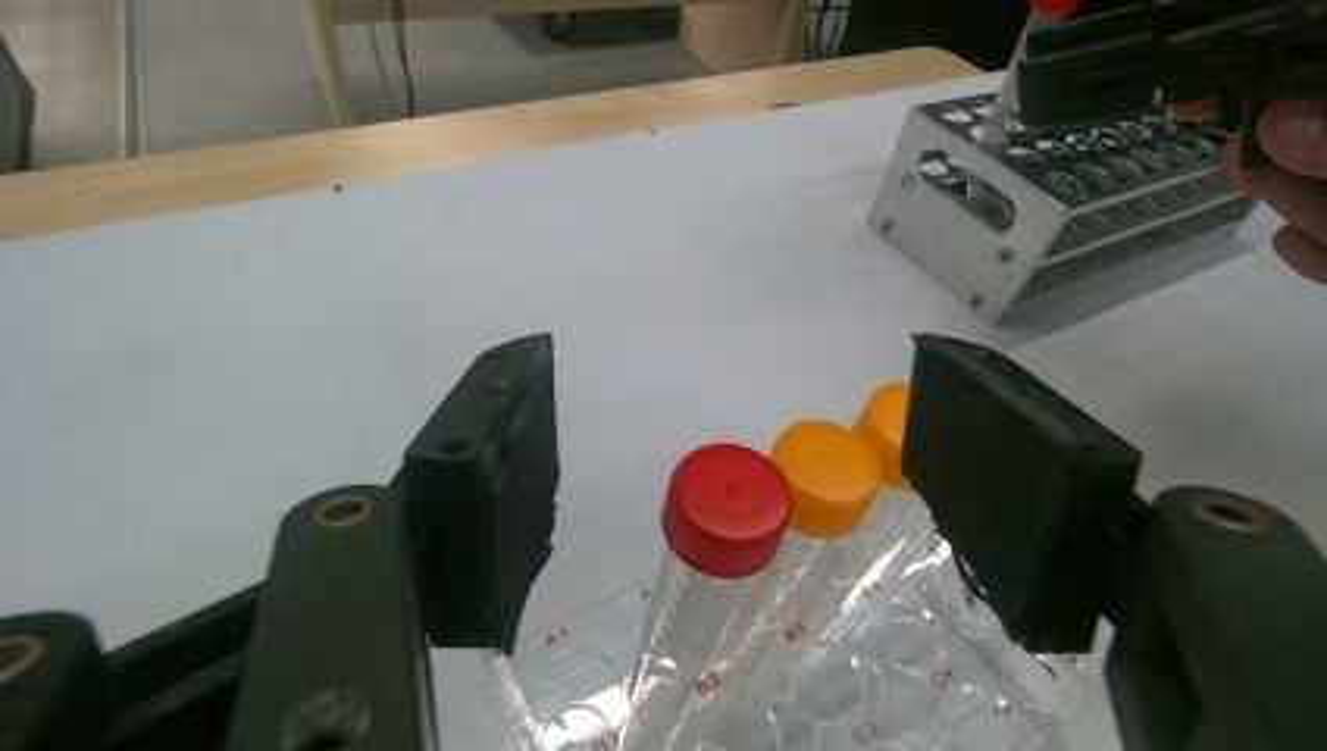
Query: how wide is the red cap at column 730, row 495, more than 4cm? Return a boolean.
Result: false
